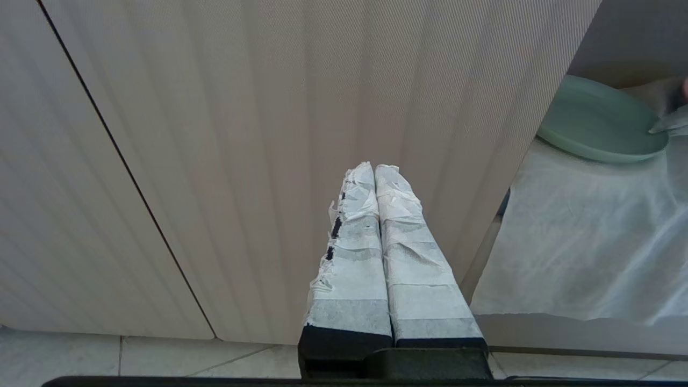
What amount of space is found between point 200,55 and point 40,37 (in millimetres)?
122

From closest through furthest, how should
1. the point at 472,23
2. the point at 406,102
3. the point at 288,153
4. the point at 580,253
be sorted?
the point at 472,23 → the point at 406,102 → the point at 288,153 → the point at 580,253

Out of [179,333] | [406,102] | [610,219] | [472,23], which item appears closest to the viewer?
[472,23]

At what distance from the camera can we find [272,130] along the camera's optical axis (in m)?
0.33

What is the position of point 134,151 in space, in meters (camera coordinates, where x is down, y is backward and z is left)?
(-0.047, -0.347, 0.211)

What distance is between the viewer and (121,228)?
435 mm

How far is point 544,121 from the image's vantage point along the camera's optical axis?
0.49 metres

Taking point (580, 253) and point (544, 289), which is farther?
point (544, 289)

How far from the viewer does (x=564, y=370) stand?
714 millimetres

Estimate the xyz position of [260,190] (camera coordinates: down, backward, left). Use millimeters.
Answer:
(-8, -380, 92)

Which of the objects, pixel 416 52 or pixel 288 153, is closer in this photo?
pixel 416 52

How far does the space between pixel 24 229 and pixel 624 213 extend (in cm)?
75.5

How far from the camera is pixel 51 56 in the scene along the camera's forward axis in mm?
280

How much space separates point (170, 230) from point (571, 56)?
45.3 centimetres

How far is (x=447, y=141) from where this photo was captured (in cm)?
33.1

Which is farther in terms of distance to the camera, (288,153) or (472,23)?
(288,153)

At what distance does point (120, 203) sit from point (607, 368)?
0.93 metres

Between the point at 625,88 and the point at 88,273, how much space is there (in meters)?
0.93

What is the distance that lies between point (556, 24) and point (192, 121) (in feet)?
1.01

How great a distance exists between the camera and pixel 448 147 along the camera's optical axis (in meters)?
0.34

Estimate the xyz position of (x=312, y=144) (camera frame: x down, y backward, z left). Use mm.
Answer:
(-52, -336, 32)

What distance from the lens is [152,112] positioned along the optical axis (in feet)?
1.03

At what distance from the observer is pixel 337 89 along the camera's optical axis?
29.5 cm
